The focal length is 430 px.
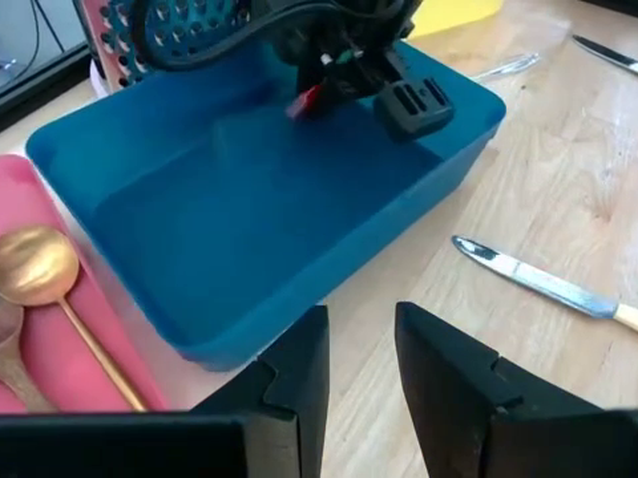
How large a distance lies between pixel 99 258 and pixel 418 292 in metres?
0.212

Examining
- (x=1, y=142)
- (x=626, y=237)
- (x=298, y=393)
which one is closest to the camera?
(x=298, y=393)

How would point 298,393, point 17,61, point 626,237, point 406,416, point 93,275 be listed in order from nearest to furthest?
1. point 298,393
2. point 406,416
3. point 93,275
4. point 626,237
5. point 17,61

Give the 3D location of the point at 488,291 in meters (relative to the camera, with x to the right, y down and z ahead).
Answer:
(0.110, 0.034, 0.280)

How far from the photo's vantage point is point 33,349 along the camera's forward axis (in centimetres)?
24.8

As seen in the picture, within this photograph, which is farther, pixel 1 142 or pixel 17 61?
pixel 17 61

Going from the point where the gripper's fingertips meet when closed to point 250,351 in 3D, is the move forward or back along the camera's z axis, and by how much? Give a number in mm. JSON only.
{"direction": "forward", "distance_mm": 128}

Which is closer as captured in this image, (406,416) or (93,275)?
(406,416)

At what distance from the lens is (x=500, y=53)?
42.8cm

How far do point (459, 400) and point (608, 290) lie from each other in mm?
272

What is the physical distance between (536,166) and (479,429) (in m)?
0.331

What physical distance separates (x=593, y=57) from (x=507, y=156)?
0.183 metres

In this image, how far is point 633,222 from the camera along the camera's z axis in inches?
12.32

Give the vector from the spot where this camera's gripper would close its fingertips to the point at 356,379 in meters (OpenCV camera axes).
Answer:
(0.012, 0.060, 0.137)

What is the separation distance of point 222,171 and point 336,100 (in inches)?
4.07

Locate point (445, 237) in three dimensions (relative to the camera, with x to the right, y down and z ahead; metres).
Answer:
(0.090, -0.001, 0.304)

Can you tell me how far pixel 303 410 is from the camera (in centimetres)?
6.2

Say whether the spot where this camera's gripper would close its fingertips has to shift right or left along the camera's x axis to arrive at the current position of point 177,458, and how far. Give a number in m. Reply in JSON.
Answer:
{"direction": "left", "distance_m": 0.022}

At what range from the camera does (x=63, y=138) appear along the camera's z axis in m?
0.273

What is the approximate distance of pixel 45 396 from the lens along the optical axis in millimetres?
233

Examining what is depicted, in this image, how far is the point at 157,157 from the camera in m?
0.329

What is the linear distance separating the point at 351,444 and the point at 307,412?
183mm

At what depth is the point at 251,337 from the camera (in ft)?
0.733

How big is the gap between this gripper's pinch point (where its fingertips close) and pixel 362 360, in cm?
15.3

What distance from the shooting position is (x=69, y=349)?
24.9cm

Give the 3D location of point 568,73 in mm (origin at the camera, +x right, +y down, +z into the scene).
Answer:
(240, -159, 413)
